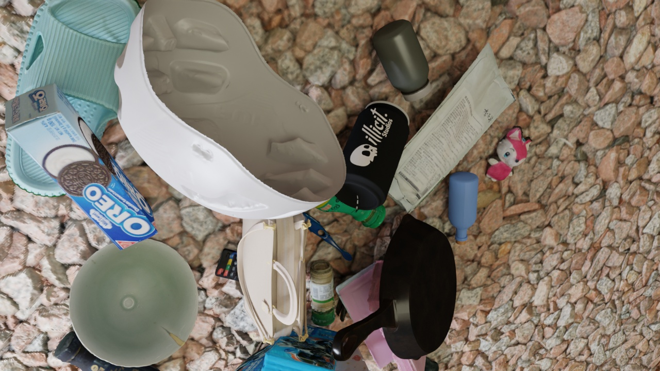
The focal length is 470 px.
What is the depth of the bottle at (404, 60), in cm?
68.1
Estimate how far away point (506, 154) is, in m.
0.80
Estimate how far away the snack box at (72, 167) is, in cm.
55.6
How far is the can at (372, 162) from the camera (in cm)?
67.2
